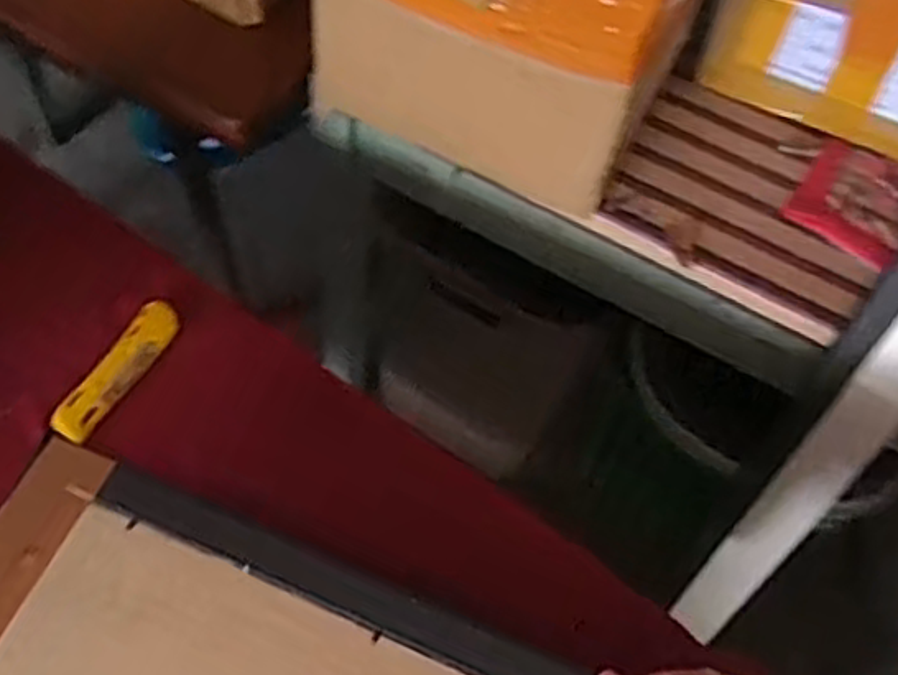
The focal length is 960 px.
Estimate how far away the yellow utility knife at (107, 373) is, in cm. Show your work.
Opposite edges: (173, 307), (62, 437)
Real span parallel to the image plane ≈ 13.4 cm
Span in the image = √((173 - 62)² + (437 - 307)²) = 171 px
Distance = focal length · real span / span in the image = 960 · 13.4 / 171 = 75.2 cm
